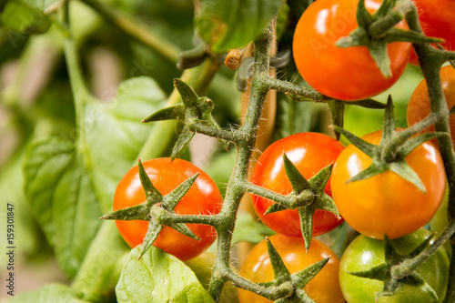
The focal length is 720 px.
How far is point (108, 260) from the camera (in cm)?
29.8
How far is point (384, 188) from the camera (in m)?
0.20
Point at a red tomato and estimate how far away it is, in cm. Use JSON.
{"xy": [388, 192], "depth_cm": 19.8}
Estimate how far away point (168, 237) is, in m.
0.23
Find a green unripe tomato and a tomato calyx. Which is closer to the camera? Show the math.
Green unripe tomato: at (375, 257), depth ≈ 21.5 cm
Tomato calyx: at (392, 148), depth ≈ 19.1 cm
Compare the depths: 19.1 < 21.5
Answer: tomato calyx
